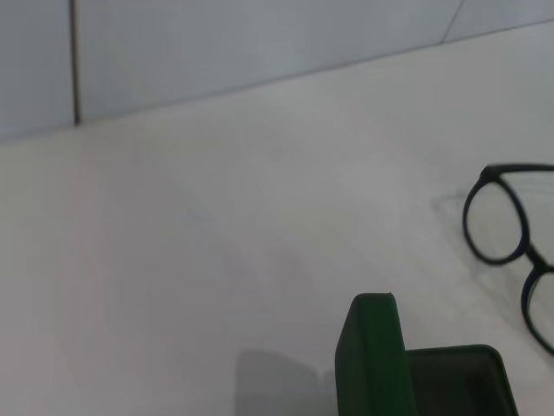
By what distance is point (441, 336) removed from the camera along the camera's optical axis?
0.34 meters

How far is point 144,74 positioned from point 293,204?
0.14 m

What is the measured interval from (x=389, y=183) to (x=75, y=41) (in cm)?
24.7

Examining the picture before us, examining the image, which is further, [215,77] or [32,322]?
[215,77]

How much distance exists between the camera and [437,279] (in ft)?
1.20

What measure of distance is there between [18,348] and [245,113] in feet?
0.81

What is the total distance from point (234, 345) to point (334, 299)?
7.3 cm

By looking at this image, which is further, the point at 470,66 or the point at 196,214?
the point at 470,66

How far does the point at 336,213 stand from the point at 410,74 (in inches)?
8.61

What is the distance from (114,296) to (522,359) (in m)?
0.25

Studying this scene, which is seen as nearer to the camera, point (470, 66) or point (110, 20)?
point (110, 20)

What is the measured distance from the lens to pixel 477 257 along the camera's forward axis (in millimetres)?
388

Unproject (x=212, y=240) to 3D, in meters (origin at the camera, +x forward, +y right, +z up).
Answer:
(0.346, -0.042, -0.021)

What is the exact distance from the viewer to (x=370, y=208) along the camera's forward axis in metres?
0.40

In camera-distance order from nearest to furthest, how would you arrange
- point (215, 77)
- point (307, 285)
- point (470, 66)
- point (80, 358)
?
point (80, 358) → point (307, 285) → point (215, 77) → point (470, 66)

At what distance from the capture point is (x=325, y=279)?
345mm

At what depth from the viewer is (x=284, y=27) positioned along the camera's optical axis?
41.9cm

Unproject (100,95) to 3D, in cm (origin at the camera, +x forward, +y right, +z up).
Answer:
(37.6, -12.4, 7.9)

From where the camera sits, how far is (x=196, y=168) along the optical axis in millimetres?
386

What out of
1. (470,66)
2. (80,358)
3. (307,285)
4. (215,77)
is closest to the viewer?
(80,358)

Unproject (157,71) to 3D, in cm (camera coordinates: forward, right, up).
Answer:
(38.8, -8.7, 9.9)

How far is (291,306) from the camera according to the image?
32.6cm

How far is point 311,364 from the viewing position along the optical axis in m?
0.30
